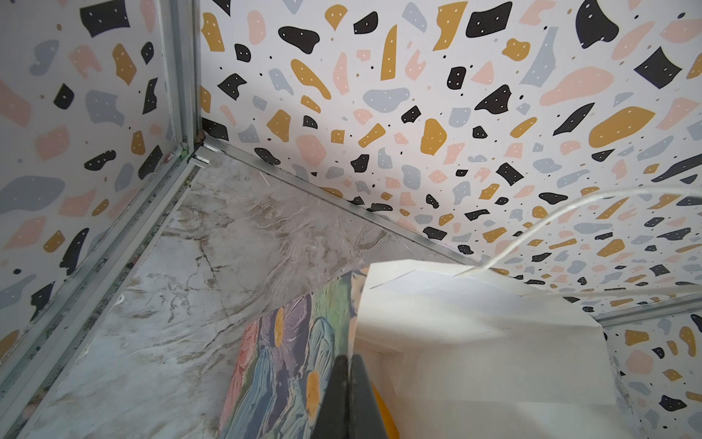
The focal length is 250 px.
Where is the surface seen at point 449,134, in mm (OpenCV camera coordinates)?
(162, -137, 384)

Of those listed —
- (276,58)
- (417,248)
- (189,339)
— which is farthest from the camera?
(417,248)

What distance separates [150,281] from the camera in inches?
11.59

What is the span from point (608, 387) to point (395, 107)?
34.7cm

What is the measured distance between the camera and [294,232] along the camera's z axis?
1.353ft

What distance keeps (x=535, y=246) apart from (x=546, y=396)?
487mm

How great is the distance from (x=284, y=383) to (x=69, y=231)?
12.74 inches

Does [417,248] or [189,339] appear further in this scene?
[417,248]

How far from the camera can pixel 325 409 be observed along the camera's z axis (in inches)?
2.66

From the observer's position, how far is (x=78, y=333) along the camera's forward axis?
0.26 m

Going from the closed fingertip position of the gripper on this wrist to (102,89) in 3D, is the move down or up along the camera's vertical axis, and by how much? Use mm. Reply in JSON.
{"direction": "up", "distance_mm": 185}

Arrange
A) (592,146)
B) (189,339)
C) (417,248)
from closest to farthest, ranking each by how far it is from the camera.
(189,339) < (592,146) < (417,248)

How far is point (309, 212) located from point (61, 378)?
33.5 centimetres

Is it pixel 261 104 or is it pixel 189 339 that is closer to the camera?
pixel 189 339

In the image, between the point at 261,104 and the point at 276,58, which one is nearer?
the point at 276,58

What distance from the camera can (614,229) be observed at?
49.3 centimetres

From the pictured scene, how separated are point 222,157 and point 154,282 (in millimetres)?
213

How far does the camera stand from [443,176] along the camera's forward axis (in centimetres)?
44.9

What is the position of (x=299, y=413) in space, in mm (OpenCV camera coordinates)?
(-21, 75, 106)

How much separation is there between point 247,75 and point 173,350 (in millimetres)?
347

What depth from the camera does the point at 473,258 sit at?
0.63 meters

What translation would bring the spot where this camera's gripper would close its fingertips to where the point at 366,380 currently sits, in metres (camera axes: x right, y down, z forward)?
(0.007, -0.005, -0.015)

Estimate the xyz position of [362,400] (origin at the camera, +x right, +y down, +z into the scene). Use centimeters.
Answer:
(0.5, 4.6, 7.0)

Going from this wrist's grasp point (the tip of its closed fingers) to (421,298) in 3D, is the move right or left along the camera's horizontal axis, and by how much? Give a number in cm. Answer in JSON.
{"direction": "right", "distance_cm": 5.1}

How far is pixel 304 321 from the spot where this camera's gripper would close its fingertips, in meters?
0.04

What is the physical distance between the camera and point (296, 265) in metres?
0.39

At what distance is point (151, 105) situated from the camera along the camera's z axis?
32.9cm
